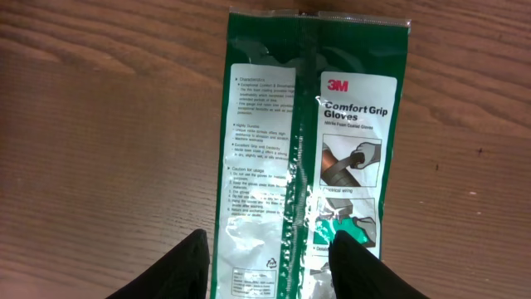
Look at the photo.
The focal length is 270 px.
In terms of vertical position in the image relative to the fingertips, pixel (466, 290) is further down.
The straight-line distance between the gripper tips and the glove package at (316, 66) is 14.8 cm.
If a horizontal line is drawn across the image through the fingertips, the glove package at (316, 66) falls above it.
